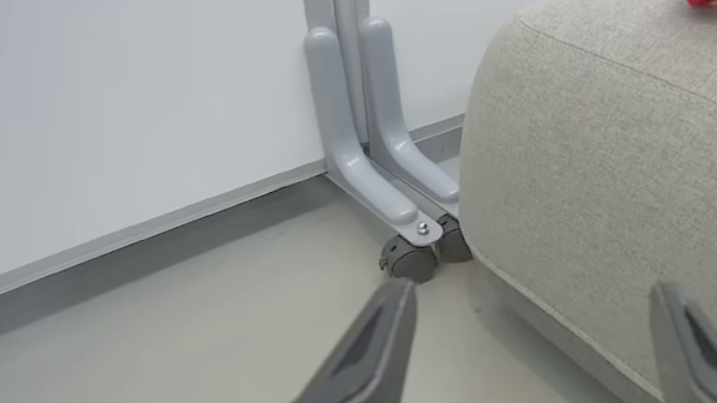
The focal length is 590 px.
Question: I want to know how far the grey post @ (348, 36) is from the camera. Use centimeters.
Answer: about 71.6 cm

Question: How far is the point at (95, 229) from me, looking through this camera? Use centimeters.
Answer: about 67.3 cm

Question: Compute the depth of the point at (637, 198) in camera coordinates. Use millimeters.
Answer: about 350 mm

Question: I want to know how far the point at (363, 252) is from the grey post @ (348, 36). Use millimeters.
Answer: about 249 mm

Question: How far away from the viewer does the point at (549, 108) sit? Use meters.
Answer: about 0.408 m

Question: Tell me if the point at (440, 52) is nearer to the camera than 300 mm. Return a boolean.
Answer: false

